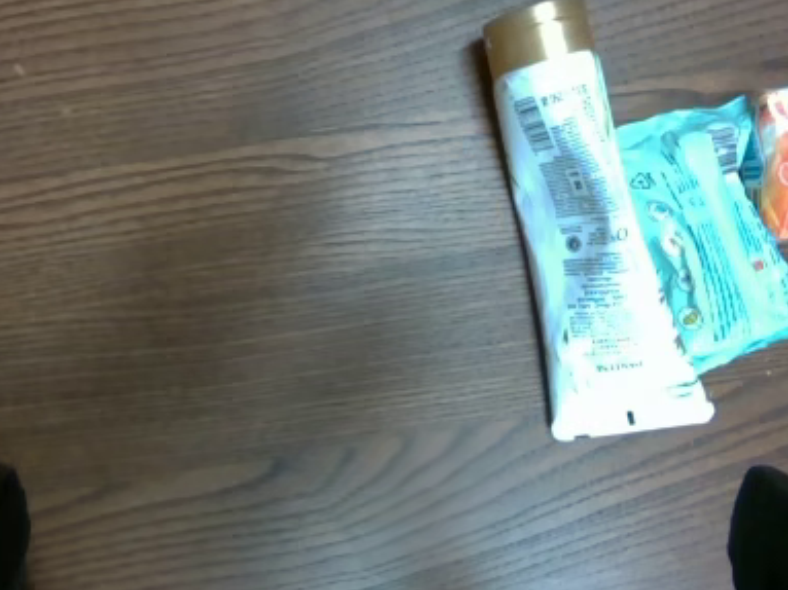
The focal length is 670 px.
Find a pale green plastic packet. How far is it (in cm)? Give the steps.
Pixel: (737, 299)
Edge pixels: (678, 111), (749, 350)
Size in the image = sqrt((749 - 678)^2 + (350 - 111)^2) = 249 px
True size ≈ 12.2 cm
Depth = focal length * true size / size in the image = 670 * 12.2 / 249 = 32.8 cm
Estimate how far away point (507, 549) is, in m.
0.36
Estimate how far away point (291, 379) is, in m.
0.35
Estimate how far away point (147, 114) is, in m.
0.34
